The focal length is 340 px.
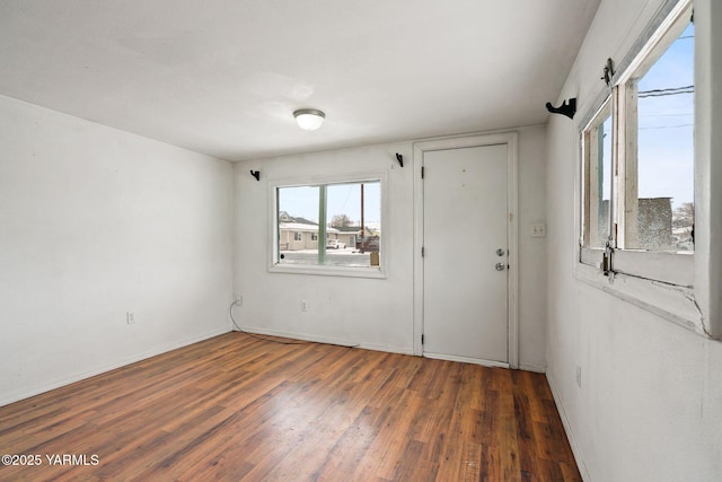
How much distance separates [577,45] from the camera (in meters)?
1.88

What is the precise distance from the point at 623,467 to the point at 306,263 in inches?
142

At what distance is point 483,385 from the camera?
2.88 metres

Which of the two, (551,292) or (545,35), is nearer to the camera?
(545,35)

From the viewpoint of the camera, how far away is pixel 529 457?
6.29ft

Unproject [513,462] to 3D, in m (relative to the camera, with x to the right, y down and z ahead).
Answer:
(0.85, 1.23, 1.88)

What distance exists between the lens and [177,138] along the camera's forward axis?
3.58 metres

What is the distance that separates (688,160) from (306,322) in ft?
12.8

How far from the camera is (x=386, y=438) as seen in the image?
211 cm

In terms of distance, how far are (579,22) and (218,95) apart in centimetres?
232

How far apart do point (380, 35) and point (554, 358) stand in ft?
8.52

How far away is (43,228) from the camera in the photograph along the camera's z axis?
2787mm

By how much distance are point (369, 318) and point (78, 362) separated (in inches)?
109

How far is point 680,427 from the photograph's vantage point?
0.82 meters

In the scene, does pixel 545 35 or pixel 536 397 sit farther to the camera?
pixel 536 397

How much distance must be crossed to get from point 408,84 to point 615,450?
7.44ft

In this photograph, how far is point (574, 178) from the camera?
196 cm

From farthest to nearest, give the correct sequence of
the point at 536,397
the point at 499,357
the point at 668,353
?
the point at 499,357 > the point at 536,397 > the point at 668,353

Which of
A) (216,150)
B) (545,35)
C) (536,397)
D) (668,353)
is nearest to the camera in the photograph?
(668,353)

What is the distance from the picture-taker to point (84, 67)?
2123 mm

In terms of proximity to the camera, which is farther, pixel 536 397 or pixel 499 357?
pixel 499 357

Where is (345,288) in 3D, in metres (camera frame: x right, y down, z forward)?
(-0.18, 0.56, 4.00)

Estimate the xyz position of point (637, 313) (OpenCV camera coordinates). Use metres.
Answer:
(0.91, 0.24, 1.11)
